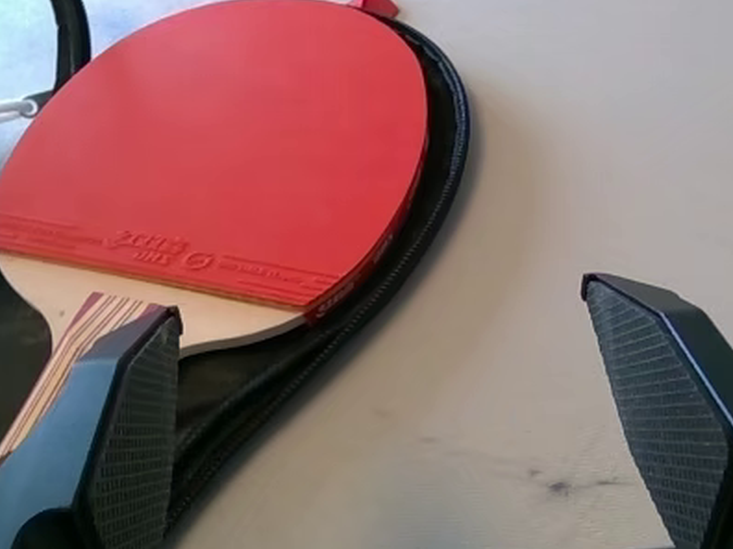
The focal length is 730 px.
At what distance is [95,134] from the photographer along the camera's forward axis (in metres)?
0.27

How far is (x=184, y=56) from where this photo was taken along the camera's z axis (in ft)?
0.93

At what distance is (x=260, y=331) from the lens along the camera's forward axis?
206 mm

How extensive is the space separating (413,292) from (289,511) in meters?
0.07

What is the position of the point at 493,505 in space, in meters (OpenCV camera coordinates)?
(0.031, 0.057, 0.179)

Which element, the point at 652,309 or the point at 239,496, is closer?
the point at 652,309

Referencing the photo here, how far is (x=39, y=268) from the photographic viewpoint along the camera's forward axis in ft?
0.78

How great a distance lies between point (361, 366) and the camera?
0.21 metres

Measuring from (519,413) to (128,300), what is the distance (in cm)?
12.0

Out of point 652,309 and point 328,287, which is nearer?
point 652,309

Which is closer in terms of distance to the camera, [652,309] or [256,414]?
[652,309]

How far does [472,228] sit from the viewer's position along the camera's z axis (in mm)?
225

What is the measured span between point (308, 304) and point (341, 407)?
0.100ft

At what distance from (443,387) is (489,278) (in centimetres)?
3.7

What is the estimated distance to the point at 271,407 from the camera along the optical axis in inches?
8.08

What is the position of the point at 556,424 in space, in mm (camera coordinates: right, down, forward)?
(49, 39, 186)

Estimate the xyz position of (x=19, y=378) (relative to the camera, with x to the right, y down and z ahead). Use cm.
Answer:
(-10.8, 3.3, 23.0)

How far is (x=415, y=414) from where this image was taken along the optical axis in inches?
7.78

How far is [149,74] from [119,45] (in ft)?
0.08

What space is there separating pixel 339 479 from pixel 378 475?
11mm

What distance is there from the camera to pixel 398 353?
0.21m
